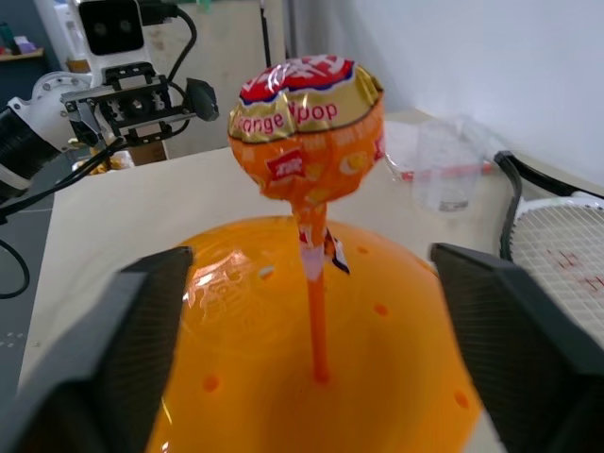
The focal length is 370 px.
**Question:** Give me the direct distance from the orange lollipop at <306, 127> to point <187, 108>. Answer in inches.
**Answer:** 11

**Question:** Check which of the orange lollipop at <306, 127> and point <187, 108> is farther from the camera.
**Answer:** point <187, 108>

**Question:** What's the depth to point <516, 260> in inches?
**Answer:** 20

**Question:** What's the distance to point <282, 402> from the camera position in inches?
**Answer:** 5

